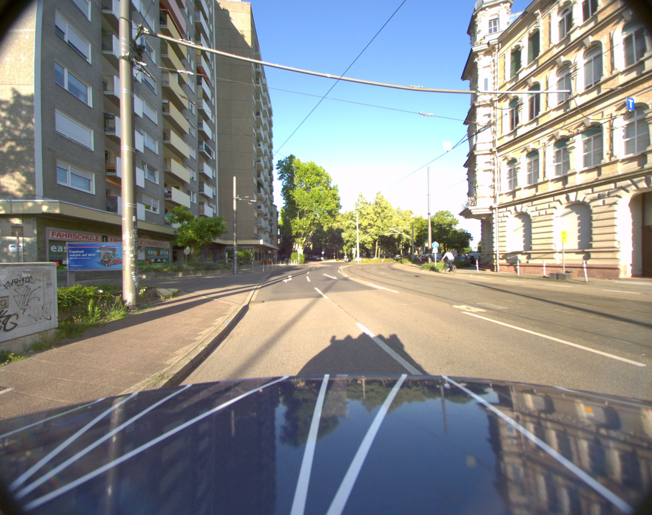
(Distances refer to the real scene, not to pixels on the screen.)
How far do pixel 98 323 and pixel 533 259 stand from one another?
20.9m

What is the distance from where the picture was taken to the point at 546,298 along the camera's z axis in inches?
325

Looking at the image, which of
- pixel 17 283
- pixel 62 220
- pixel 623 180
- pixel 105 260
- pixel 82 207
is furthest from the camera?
pixel 82 207

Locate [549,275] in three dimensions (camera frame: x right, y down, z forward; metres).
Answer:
(13.52, 0.92, 13.91)

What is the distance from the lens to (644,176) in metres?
10.2

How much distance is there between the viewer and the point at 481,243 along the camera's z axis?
19829 millimetres

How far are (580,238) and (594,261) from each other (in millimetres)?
1472

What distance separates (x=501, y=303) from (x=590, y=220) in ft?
33.3

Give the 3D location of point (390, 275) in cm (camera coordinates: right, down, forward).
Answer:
(493, 123, 1779)

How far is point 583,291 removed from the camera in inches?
389

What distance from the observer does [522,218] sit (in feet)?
51.2

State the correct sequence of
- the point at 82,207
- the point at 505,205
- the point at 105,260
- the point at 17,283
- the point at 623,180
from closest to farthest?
the point at 17,283 < the point at 105,260 < the point at 623,180 < the point at 82,207 < the point at 505,205

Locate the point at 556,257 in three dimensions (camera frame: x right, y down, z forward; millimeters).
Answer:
(13546, -162, 13563)

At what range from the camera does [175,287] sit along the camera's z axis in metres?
11.7

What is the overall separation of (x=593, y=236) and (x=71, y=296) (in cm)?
2090

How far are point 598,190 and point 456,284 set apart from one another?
8.32 meters

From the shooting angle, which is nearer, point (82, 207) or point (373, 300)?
point (373, 300)

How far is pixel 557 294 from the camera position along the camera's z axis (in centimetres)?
901

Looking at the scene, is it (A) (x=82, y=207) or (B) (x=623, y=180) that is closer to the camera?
(B) (x=623, y=180)

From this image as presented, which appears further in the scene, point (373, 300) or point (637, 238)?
point (637, 238)

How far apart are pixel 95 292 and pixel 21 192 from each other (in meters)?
10.4

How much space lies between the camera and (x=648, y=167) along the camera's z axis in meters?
10.2

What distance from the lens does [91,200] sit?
14570 mm
